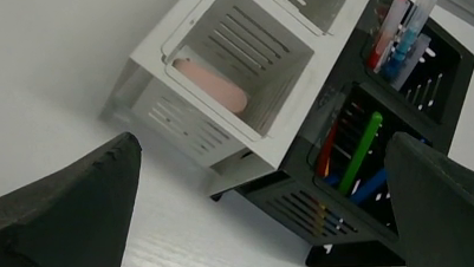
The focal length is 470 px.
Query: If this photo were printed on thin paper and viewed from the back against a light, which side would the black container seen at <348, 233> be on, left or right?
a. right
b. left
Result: b. left
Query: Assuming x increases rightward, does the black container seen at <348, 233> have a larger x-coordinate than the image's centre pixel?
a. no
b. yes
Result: b. yes
